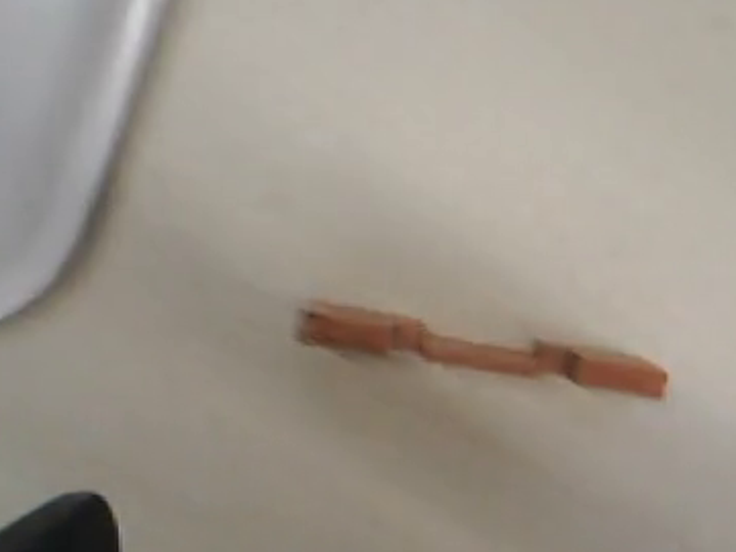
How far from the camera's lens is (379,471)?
22.4cm

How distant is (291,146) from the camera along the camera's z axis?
0.729ft

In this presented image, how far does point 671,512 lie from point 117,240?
0.448 ft

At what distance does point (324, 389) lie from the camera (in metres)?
0.22

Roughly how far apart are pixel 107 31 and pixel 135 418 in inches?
3.21

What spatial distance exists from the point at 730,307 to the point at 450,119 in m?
0.07

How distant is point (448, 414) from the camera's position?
0.22 m

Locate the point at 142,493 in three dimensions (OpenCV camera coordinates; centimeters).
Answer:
(-4.9, 4.8, 22.6)

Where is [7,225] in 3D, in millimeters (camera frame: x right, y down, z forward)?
(-75, -10, 223)

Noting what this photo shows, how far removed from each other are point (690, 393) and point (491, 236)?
0.06m

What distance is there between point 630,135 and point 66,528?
154mm

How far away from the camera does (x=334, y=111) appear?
22.2 centimetres

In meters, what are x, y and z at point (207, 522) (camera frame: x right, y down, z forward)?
(-0.035, 0.055, 0.226)

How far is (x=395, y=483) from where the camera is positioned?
0.22 m

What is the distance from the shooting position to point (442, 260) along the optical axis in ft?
0.73

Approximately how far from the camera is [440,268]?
0.22m

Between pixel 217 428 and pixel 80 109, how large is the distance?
0.07m

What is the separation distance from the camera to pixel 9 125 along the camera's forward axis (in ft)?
0.73
